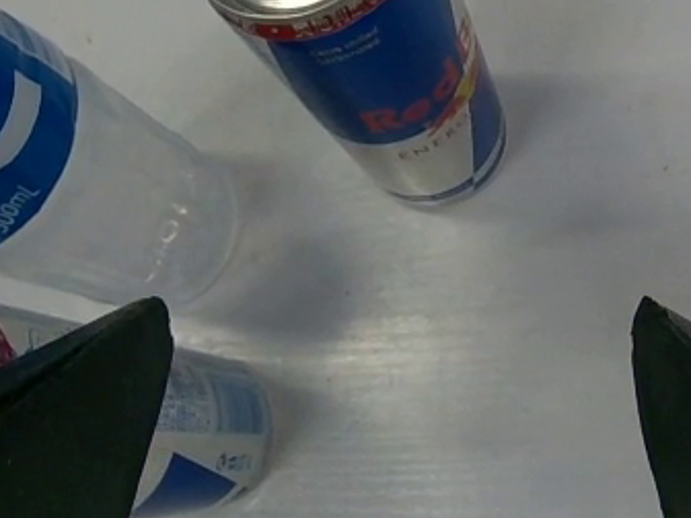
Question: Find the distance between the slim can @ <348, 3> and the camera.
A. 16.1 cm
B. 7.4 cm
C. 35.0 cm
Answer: A.

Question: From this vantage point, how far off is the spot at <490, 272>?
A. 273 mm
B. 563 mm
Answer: A.

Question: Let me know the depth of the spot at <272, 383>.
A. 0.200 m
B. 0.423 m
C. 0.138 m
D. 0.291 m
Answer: D.

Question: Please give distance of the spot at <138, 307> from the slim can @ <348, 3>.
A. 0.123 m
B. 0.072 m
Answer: B.

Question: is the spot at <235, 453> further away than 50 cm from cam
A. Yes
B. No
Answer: B.

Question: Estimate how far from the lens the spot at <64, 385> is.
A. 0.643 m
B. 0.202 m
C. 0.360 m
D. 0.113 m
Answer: D.

